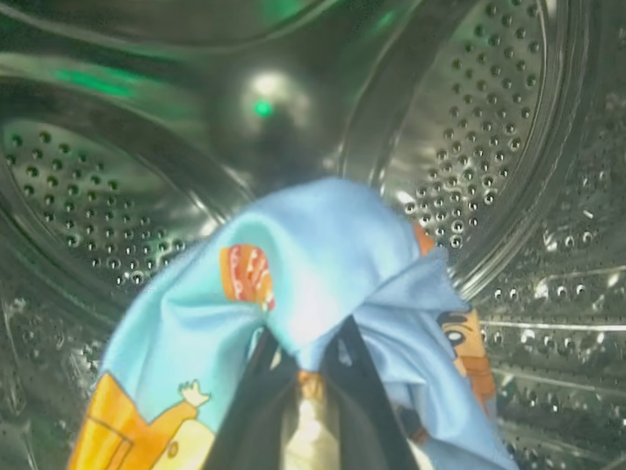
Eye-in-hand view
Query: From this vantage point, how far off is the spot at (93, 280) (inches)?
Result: 15.9 in.
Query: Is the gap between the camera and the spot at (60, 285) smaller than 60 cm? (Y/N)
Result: Y.
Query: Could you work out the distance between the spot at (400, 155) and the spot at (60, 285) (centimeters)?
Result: 33.0 cm.
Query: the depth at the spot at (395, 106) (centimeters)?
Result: 36.2 cm.
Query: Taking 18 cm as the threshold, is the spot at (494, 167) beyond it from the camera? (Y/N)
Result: Y.
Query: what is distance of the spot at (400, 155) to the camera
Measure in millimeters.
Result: 384 mm.
